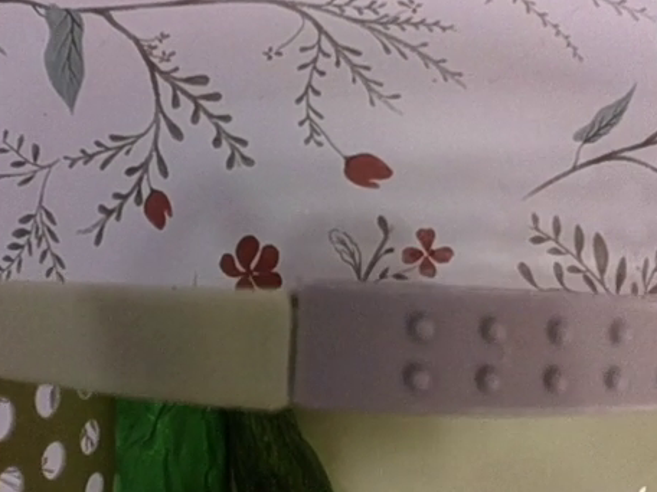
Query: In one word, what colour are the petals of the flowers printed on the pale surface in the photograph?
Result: Red
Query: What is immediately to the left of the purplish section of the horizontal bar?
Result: A cream-coloured section
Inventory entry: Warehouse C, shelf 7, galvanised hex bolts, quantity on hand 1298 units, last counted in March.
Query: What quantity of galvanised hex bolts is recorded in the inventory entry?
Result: The recorded quantity is 1298 units.
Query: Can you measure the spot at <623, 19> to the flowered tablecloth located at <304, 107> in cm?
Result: 10.3
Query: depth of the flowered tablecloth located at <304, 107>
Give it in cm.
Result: 12.6
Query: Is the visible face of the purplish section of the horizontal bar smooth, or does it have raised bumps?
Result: The visible face has raised bumps.
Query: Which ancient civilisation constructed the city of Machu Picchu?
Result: The Inca civilisation
